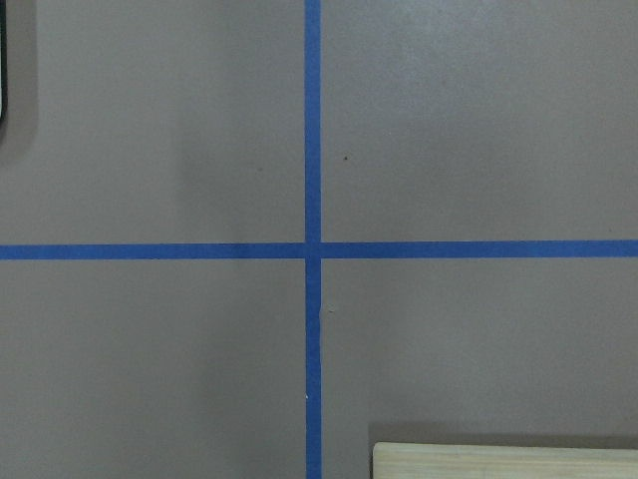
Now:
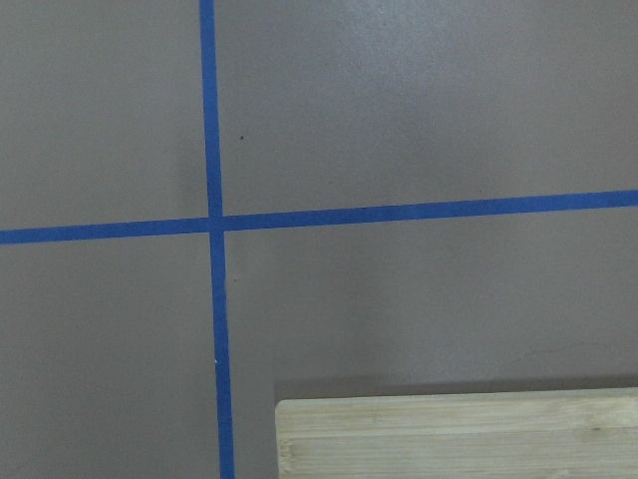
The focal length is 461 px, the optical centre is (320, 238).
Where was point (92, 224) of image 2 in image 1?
[178, 243]
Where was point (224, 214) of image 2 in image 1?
[321, 240]
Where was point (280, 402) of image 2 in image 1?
[376, 446]
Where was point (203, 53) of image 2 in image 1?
[307, 64]
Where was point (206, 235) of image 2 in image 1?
[302, 261]
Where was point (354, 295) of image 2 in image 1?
[461, 336]
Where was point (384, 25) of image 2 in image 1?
[509, 42]
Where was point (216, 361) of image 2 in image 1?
[307, 397]
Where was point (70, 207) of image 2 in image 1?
[155, 223]
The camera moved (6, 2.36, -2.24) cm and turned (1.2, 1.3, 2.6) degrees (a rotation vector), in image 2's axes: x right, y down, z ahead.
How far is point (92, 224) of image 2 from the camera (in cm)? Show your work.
Same point in image 1: (178, 243)
Lens distortion: small
With the camera's turn undone = (178, 243) rotated by (-1.2, -1.3, -2.6) degrees = (167, 259)
Parallax in x = 167 − 92 = 75 px
Pixels from centre = 167 − 320 = -153 px
Depth = (focal length × move right − pixels from centre × move ahead) / parallax = (461 × 6 − (-153) × (-2.24)) / 75 = (2766 − 342.72) / 75 = 2423.28 / 75 = 32.3 cm
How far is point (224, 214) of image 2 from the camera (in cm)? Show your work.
Same point in image 1: (321, 240)
Lens distortion: small
With the camera's turn undone = (321, 240) rotated by (-1.2, -1.3, -2.6) degrees = (311, 250)
Parallax in x = 311 − 224 = 87 px
Pixels from centre = 311 − 320 = -9 px
Depth = (focal length × move right − pixels from centre × move ahead) / parallax = (461 × 6 − (-9) × (-2.24)) / 87 = (2766 − 20.16) / 87 = 2745.84 / 87 = 31.6 cm
